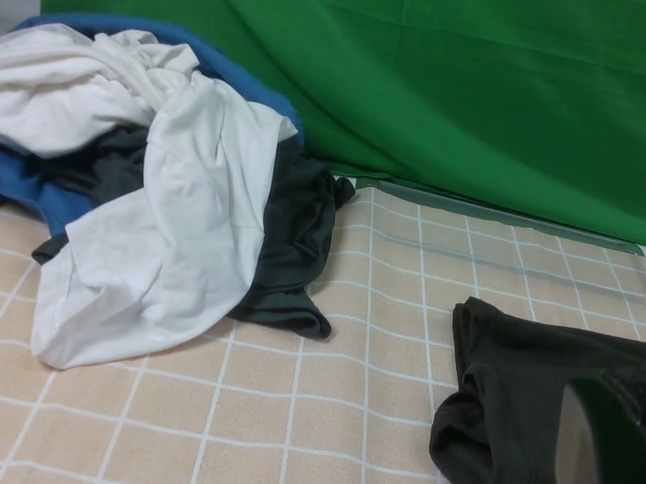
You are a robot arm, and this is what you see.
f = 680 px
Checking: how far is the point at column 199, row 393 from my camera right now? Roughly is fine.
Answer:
around 0.41 m
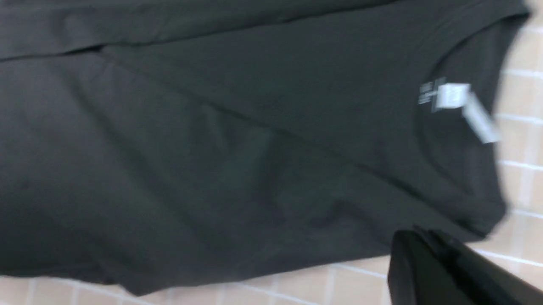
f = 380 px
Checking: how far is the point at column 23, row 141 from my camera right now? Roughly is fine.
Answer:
around 0.39 m
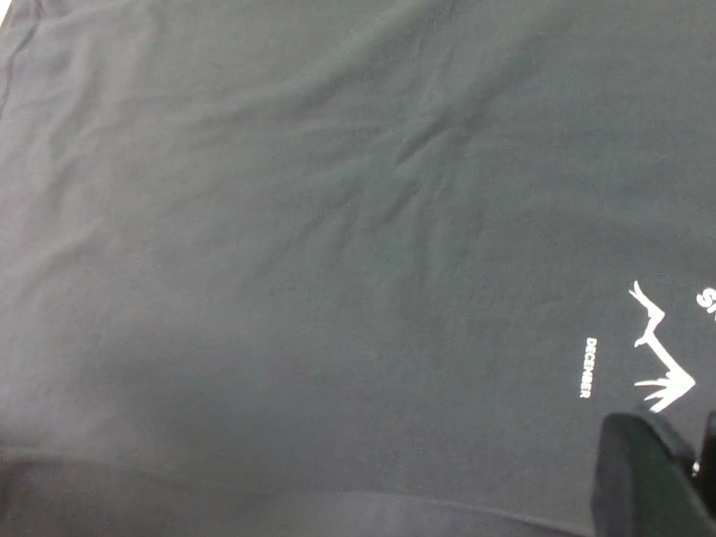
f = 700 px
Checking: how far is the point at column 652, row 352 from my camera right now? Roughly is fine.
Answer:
around 0.32 m
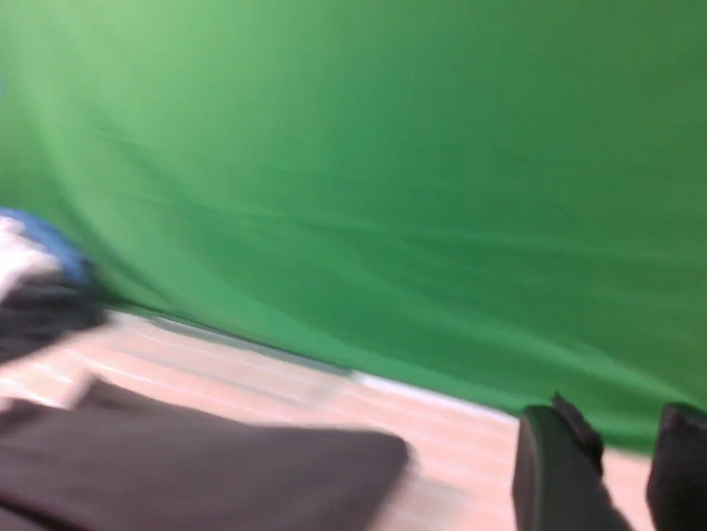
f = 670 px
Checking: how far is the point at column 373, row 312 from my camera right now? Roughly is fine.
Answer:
around 0.74 m
